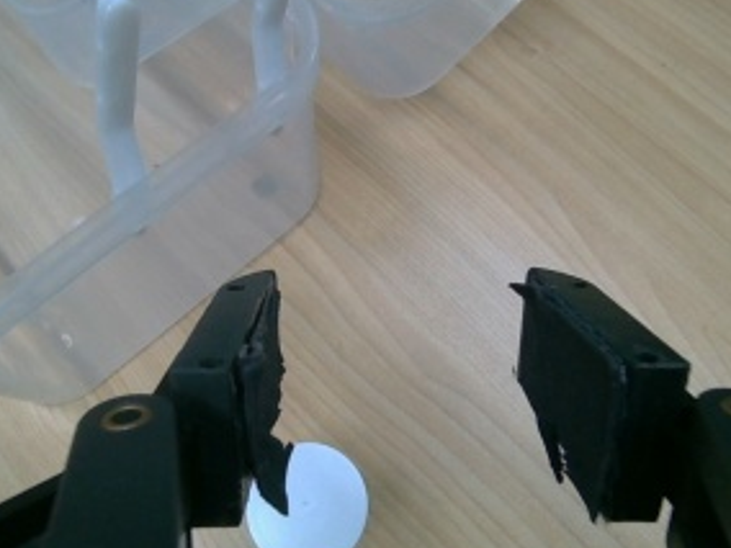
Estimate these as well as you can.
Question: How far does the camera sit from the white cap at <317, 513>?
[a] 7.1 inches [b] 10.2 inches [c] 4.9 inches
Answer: a

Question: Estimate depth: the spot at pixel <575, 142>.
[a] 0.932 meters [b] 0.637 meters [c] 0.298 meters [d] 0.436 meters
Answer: c

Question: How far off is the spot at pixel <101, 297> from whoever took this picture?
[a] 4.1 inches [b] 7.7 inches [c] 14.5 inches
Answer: b

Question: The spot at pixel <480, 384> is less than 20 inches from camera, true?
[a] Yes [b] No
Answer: a

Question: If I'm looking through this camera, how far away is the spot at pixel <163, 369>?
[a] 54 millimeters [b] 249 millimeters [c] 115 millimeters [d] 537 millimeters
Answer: b

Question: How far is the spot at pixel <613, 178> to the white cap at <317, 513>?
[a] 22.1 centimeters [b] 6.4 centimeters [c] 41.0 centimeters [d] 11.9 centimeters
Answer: a

